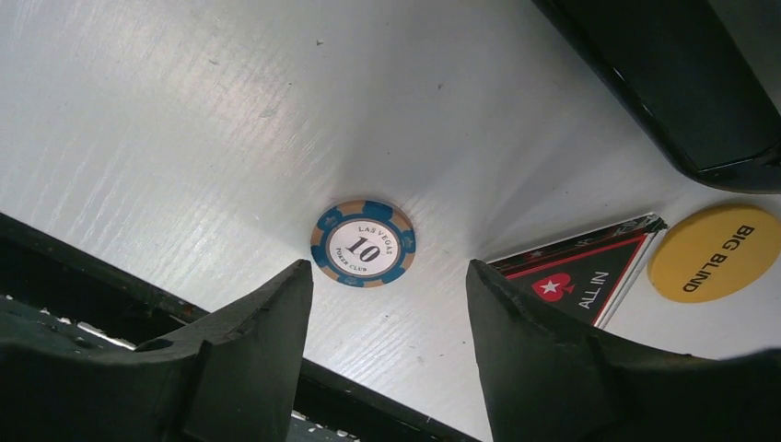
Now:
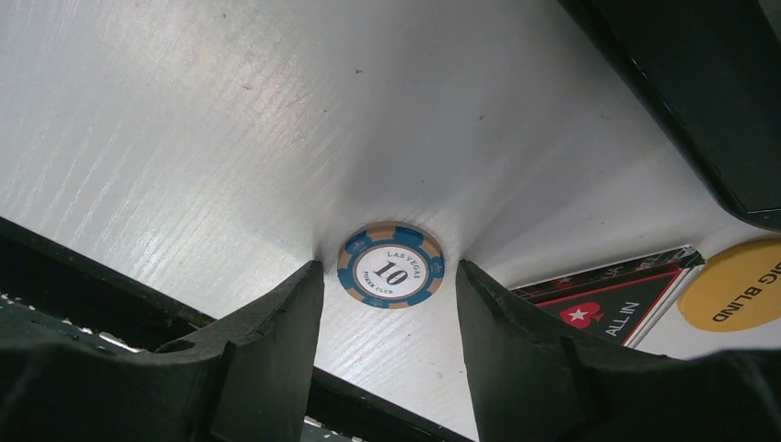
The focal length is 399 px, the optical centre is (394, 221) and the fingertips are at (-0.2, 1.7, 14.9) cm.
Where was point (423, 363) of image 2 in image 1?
[403, 346]
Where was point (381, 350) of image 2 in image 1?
[360, 333]
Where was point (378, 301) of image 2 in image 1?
[353, 280]
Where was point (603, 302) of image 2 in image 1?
[573, 272]
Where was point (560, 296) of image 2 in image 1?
[530, 267]
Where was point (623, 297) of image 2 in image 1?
[592, 267]
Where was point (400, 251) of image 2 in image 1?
[371, 225]
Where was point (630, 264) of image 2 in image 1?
[598, 234]
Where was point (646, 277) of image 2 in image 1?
[613, 244]
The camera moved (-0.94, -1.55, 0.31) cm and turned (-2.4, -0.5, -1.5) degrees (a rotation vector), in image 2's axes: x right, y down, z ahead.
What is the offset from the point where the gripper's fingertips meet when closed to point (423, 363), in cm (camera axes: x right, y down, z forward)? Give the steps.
Same point in image 1: (403, 346)
Lens distortion: small
Without the rotation = (403, 346) rotated by (2.4, 0.5, 1.5) degrees = (403, 328)
Parallax in y = 328 - 363 = -35 px
Pixels from centre = 328 - 221 = 107 px
Depth = (focal length * move down - pixels from centre * move ahead) / parallax = (399 * (-1.55) - 107 * 0.31) / (-35) = (-618.45 - 33.17) / (-35) = -651.62 / (-35) = 18.6 cm
Right of the camera = (x - centre x) * depth / focal length = (423 - 394) * 18.6 / 399 = 1.4 cm
Down from the camera = (y - centre y) * depth / focal length = (363 - 221) * 18.6 / 399 = 6.6 cm
From the fingertips = (right, down, depth) - fingertips = (1.4, 6.6, 18.6) - (-0.2, 1.7, 14.9) = (1.6, 4.9, 3.7) cm
If I closed now, would that point be between the fingertips? no
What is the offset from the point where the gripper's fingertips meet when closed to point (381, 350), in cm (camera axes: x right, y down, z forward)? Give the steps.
Same point in image 1: (360, 333)
Lens distortion: small
Without the rotation = (360, 333) rotated by (2.4, 0.5, 1.5) degrees = (361, 314)
Parallax in y = 314 - 350 = -36 px
Pixels from centre = 314 - 221 = 93 px
Depth = (focal length * move down - pixels from centre * move ahead) / parallax = (399 * (-1.55) - 93 * 0.31) / (-36) = (-618.45 - 28.83) / (-36) = -647.28 / (-36) = 18.0 cm
Right of the camera = (x - centre x) * depth / focal length = (381 - 394) * 18.0 / 399 = -0.6 cm
Down from the camera = (y - centre y) * depth / focal length = (350 - 221) * 18.0 / 399 = 5.8 cm
From the fingertips = (right, down, depth) - fingertips = (-0.6, 5.8, 18.0) - (-0.2, 1.7, 14.9) = (-0.4, 4.1, 3.1) cm
If I closed now, would that point be between the fingertips? no
